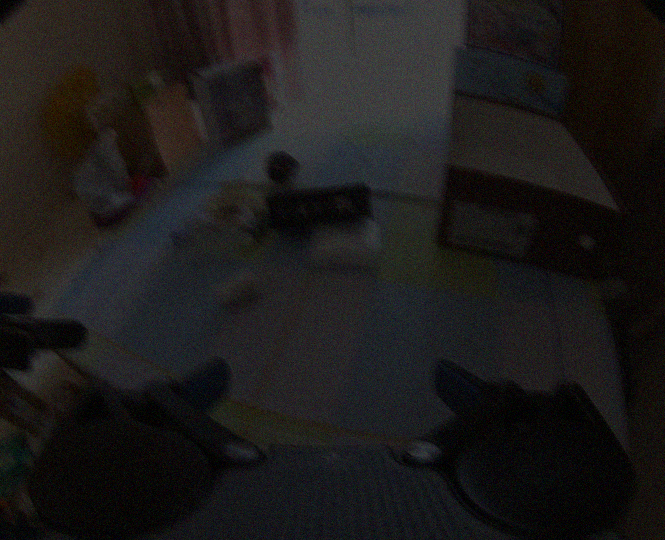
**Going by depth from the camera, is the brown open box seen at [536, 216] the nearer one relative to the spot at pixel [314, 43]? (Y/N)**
Y.

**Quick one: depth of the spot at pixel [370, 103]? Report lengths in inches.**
29.7

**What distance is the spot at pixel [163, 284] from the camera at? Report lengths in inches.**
14.6

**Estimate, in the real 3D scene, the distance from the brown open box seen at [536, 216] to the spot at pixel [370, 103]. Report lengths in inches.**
25.5

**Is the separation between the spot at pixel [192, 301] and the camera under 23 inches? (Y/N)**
Y.

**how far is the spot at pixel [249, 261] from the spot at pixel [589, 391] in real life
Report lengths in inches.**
16.8

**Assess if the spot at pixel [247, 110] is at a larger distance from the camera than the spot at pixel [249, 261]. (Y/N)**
Y.

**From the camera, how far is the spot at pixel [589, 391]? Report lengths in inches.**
8.9

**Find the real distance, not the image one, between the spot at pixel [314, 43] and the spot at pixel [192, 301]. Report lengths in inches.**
63.3

